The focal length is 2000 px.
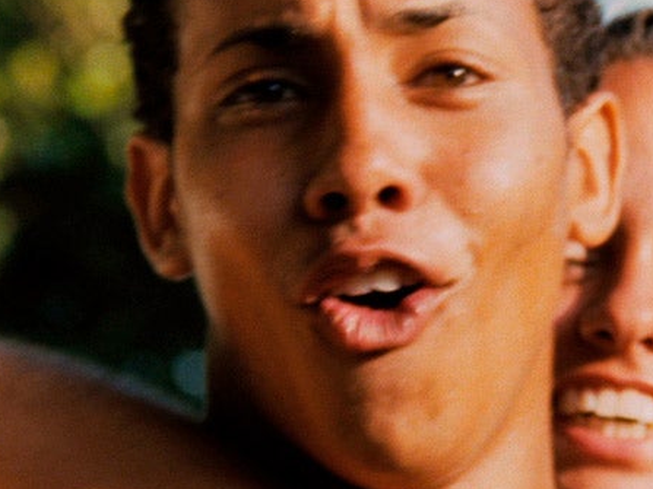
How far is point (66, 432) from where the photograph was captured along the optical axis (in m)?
2.24

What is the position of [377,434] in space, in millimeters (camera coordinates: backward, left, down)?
(-2181, -56, 208)

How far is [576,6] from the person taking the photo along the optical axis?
8.87 ft

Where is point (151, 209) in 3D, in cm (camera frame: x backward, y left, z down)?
(-255, 22, -4)

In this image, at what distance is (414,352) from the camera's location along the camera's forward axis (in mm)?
2173

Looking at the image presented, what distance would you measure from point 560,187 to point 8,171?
7269 mm

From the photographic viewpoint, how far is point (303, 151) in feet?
7.27

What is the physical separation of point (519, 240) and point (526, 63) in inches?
10.2

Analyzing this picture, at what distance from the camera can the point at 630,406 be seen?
10.1ft

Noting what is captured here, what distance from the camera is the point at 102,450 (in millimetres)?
2217

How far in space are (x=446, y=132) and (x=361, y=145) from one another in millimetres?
134

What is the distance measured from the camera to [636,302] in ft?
10.0

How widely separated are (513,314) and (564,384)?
0.85m

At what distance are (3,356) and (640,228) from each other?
1.13 m

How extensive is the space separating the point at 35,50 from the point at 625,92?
252 inches

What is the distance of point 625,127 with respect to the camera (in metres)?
3.12

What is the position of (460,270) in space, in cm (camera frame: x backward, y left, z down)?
(-220, -15, 3)

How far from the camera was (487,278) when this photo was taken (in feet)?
7.35
